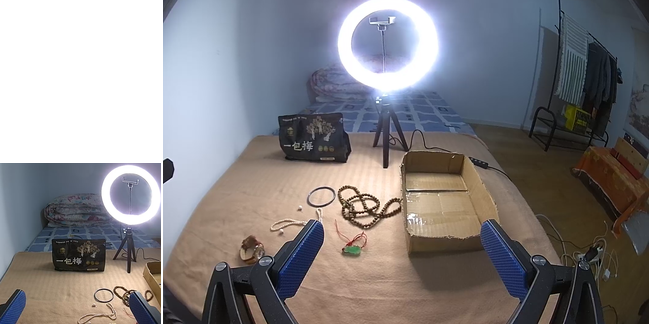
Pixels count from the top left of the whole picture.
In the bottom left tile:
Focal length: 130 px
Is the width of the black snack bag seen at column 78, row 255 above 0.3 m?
No.

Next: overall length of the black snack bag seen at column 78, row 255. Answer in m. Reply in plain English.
The maximum extent of the black snack bag seen at column 78, row 255 is roughly 0.236 m.

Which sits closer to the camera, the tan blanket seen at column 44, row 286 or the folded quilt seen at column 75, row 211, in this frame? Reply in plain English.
Looking at the tan blanket seen at column 44, row 286 and the folded quilt seen at column 75, row 211, what sits nearer the lens is the tan blanket.

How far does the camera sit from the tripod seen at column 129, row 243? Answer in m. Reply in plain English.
The range from the camera to the tripod seen at column 129, row 243 is 0.561 m.

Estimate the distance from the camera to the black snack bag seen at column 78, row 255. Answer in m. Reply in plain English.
Measured from the camera, the black snack bag seen at column 78, row 255 is 0.568 m away.

